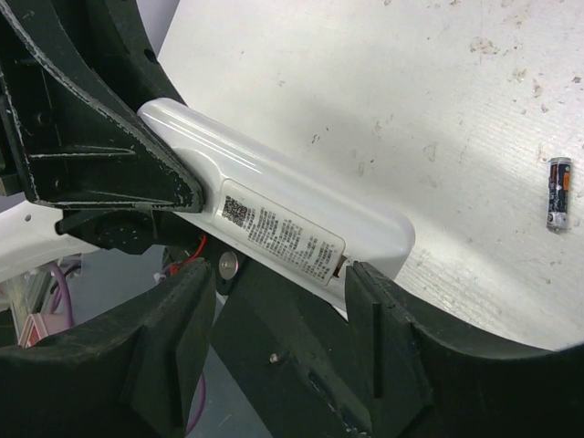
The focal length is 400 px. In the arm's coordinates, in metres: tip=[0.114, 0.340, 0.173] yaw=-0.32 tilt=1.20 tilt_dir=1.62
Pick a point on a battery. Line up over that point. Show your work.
Battery: at (559, 163)
Going straight down, the gripper lands at: (300, 268)
Offset right in the image ≈ 0.072 m
Offset up in the image ≈ 0.063 m
Image right, in the arm's axes = (cos(yaw), sin(yaw)) = (cos(-0.32), sin(-0.32)) = (0.949, -0.315)
Image up, in the arm's axes = (-sin(yaw), cos(yaw)) = (0.315, 0.949)
Move = offset right × image right + offset up × image up = 0.072 × (0.949, -0.315) + 0.063 × (0.315, 0.949) = (0.088, 0.037) m
New position = tip + move = (0.114, 0.340) + (0.088, 0.037) = (0.202, 0.377) m
Length of the move = √(0.088² + 0.037²) = 0.095 m
Lined up before moving (within 0.02 m)? 0.095 ≥ 0.02, so no
